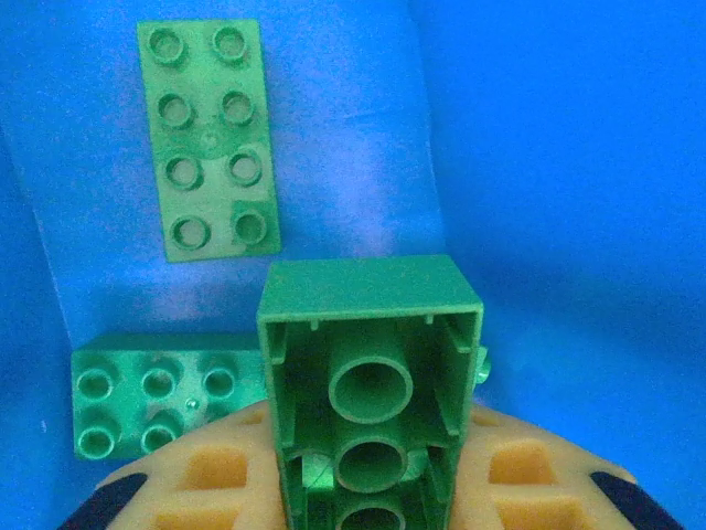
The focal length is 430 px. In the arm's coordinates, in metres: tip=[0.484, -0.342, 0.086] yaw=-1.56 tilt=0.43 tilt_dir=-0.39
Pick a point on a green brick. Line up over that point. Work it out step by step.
Green brick: pixel (370, 353)
Where the gripper would land: (364, 428)
Offset right in the image: about -0.004 m
Offset up in the image: about 0.023 m
Image right, in the arm's axes = (cos(yaw), sin(yaw)) = (cos(-1.56), sin(-1.56)) = (0.011, -1.000)
Image up, in the arm's axes = (-sin(yaw), cos(yaw)) = (1.000, 0.011)
Move = offset right * image right + offset up * image up = -0.004 * (0.011, -1.000) + 0.023 * (1.000, 0.011) = (0.023, 0.004) m
New position = tip + move = (0.484, -0.342) + (0.023, 0.004) = (0.507, -0.338) m
Distance to move = sqrt(0.023^2 + 0.004^2) = 0.023 m
Lined up before moving (within 0.02 m)? 0.023 >= 0.02, so no
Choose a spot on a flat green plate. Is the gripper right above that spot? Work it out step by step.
Flat green plate: pixel (207, 137)
Where the gripper would land: (364, 428)
Offset right in the image: about -0.037 m
Offset up in the image: about 0.068 m
Image right, in the arm's axes = (cos(yaw), sin(yaw)) = (cos(-1.56), sin(-1.56)) = (0.011, -1.000)
Image up, in the arm's axes = (-sin(yaw), cos(yaw)) = (1.000, 0.011)
Move = offset right * image right + offset up * image up = -0.037 * (0.011, -1.000) + 0.068 * (1.000, 0.011) = (0.068, 0.038) m
New position = tip + move = (0.484, -0.342) + (0.068, 0.038) = (0.552, -0.304) m
Distance to move = sqrt(0.068^2 + 0.038^2) = 0.078 m
Lined up (within 0.02 m)? 0.078 >= 0.02, so no
